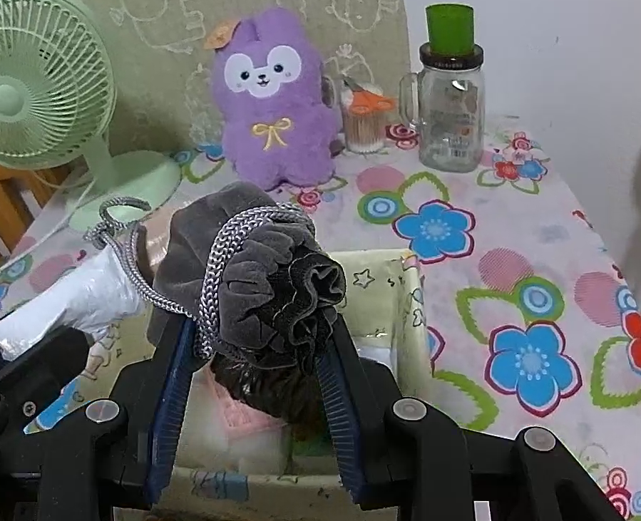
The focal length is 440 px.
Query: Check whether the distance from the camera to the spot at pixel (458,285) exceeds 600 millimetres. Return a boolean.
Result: False
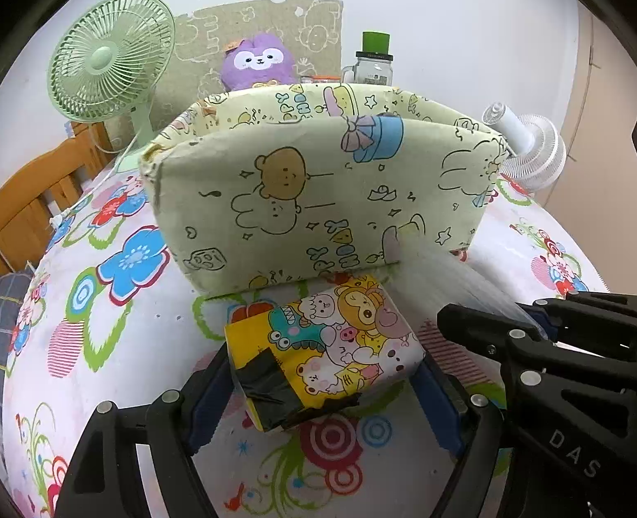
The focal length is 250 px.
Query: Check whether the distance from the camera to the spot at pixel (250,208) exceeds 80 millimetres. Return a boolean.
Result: True
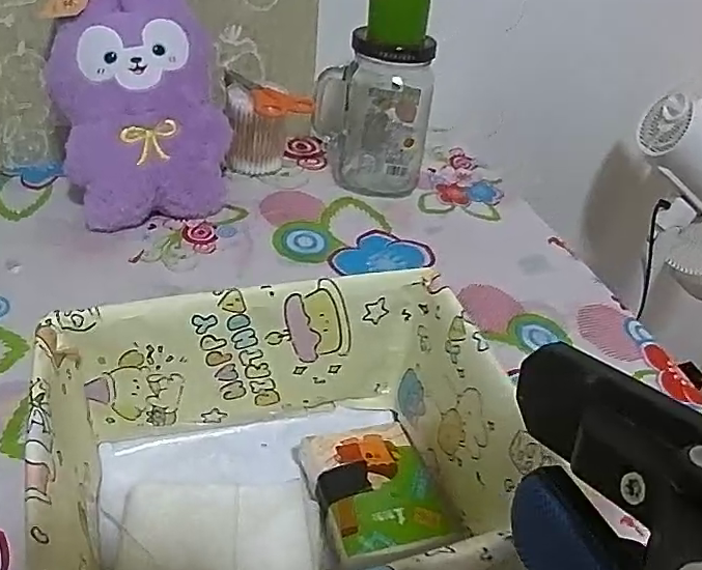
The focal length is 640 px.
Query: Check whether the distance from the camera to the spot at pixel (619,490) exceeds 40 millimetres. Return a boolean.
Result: True
